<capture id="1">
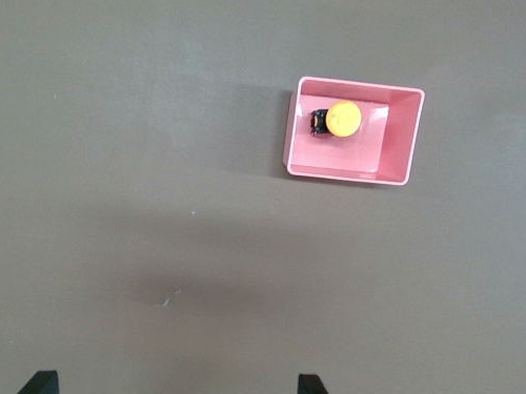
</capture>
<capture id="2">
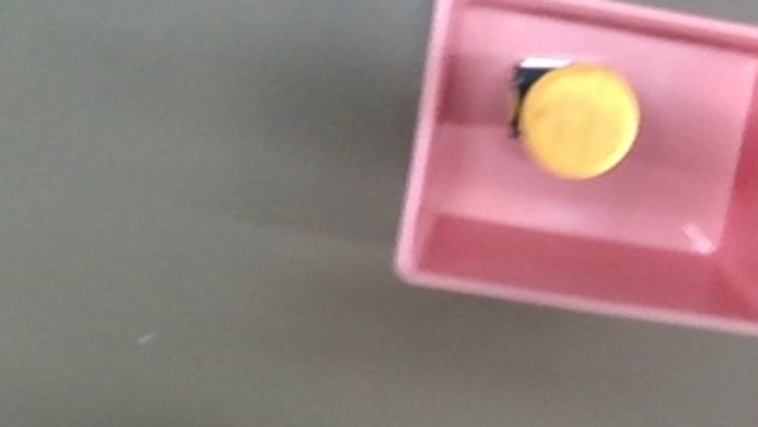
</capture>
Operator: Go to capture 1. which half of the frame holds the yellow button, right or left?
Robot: right
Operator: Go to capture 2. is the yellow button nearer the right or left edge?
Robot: right
